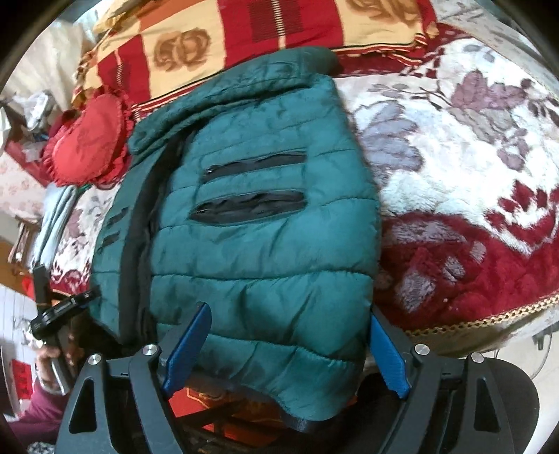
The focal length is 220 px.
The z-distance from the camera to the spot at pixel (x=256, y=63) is 10.2 in.
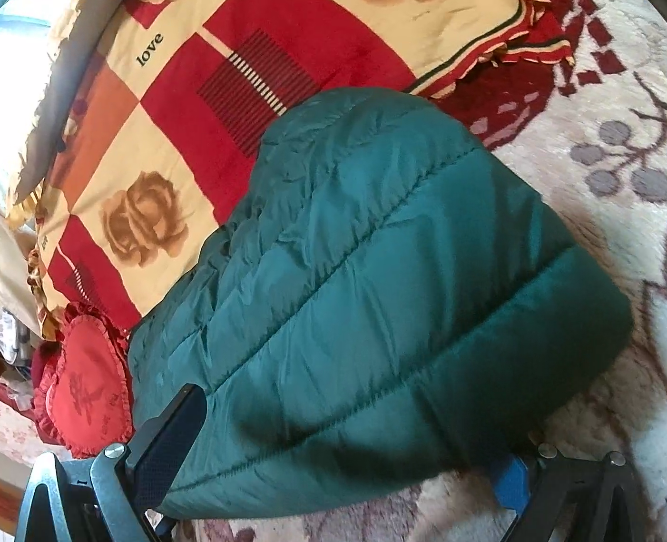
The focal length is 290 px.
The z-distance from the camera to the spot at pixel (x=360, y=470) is 3.1 in.
